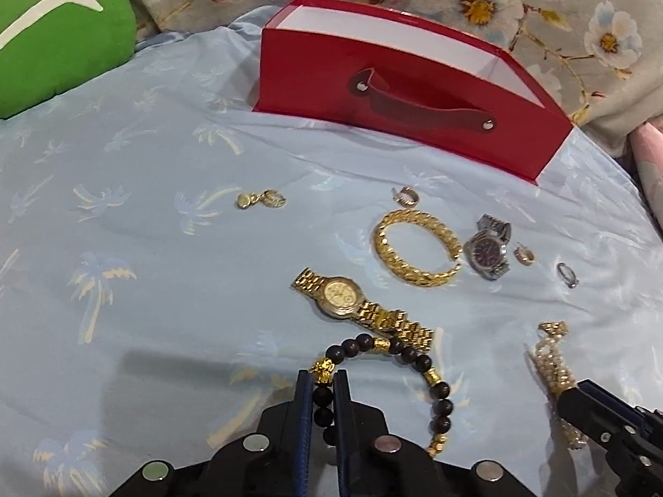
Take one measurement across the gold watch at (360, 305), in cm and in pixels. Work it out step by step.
Physical size ≈ 7.6 cm
Opposite edges: (295, 280), (433, 333)
Size in the image = sqrt((433 - 295)^2 + (333 - 280)^2) = 148 px
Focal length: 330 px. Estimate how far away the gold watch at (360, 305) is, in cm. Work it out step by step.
Depth = focal length * physical size / size in the image = 330 * 7.6 / 148 = 16.9 cm
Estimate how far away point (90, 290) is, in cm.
14.2
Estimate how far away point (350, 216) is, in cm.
20.6
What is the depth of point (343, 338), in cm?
15.3
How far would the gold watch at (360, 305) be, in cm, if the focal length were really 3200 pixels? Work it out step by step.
Depth = focal length * physical size / size in the image = 3200 * 7.6 / 148 = 164.3 cm
